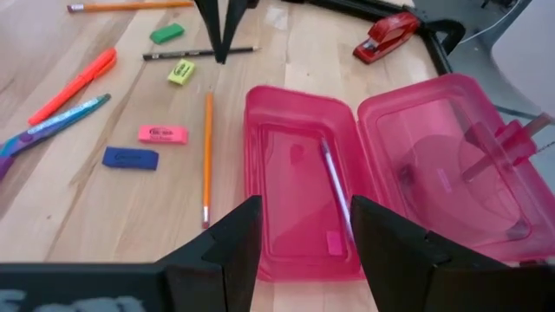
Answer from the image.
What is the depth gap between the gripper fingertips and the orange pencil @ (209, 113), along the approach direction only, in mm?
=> ~245 mm
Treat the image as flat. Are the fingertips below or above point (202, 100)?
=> below
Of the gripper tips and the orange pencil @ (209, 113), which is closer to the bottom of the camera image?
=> the gripper tips
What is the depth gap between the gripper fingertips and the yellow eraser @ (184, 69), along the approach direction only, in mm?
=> ~293 mm
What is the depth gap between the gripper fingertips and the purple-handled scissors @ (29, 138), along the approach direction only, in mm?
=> ~160 mm
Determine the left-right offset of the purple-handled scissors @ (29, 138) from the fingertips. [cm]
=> left: 25.0 cm
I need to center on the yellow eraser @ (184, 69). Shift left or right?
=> left
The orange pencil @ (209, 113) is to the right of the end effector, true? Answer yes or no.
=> no
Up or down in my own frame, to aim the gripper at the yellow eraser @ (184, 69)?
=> up
